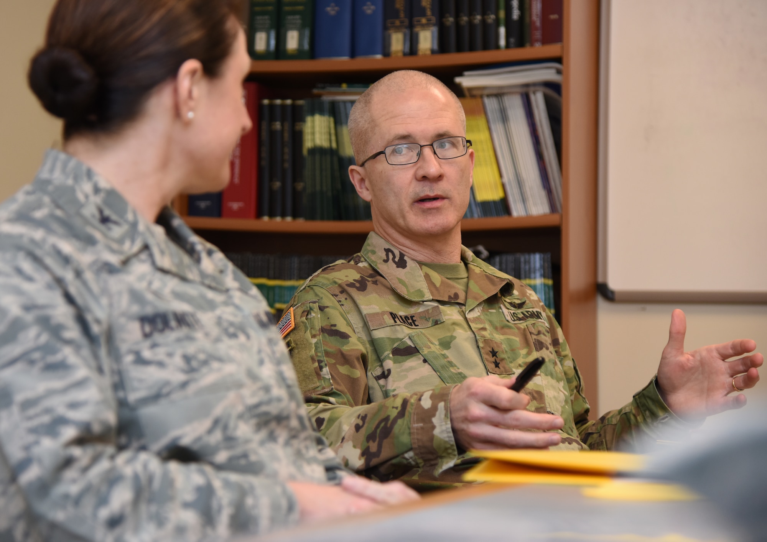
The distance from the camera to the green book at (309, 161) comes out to 2.59 meters.
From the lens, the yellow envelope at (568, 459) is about 1.42 meters away.
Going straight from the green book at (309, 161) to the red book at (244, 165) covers 0.16 meters.
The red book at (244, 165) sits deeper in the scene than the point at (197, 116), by 1.08 meters.
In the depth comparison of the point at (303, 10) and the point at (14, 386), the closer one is the point at (14, 386).
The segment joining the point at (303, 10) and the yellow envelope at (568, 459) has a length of 1.50 meters.
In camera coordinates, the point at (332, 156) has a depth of 2.59 meters.
